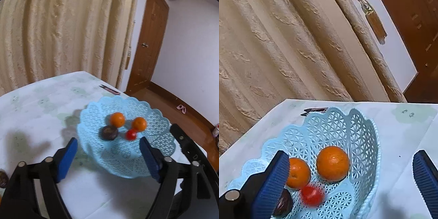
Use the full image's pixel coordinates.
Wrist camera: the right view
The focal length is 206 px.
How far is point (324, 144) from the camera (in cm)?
25.9
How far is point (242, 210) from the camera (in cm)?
6.7
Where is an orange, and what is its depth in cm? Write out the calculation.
Location: (333, 163)
Edges: (332, 145), (334, 182)
Span in pixels = √((334 − 332)² + (182 − 145)²) = 37 px
Real span ≈ 3.9 cm
Depth = focal length × real span / span in pixels = 206 × 3.9 / 37 = 21.7 cm
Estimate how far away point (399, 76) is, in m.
1.393
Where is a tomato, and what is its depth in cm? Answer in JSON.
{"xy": [312, 195], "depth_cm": 19.6}
